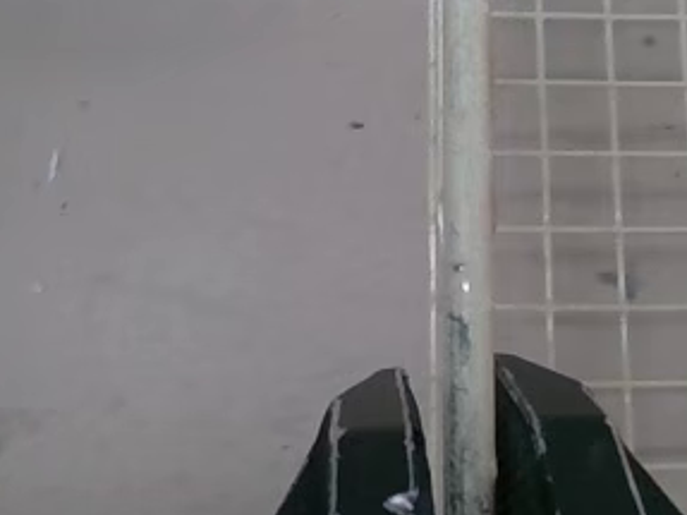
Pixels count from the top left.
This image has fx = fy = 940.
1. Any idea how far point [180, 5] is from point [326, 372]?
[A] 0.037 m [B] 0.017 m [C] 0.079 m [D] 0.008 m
[C]
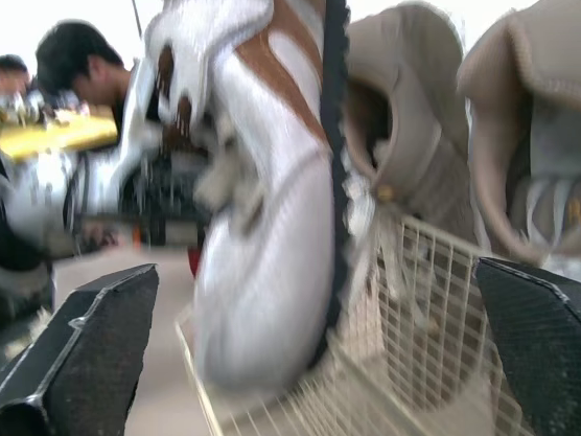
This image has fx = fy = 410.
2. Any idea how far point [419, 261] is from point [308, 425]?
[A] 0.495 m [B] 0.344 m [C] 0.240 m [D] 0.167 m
[D]
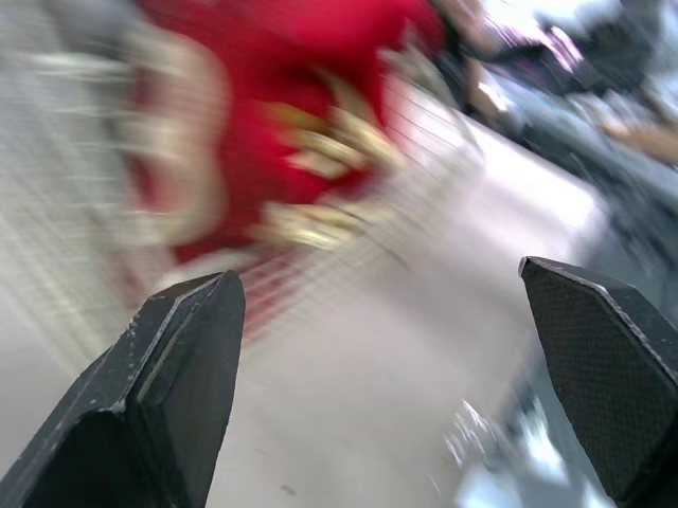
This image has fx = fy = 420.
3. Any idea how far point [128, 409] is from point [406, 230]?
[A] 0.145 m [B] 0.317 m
[B]
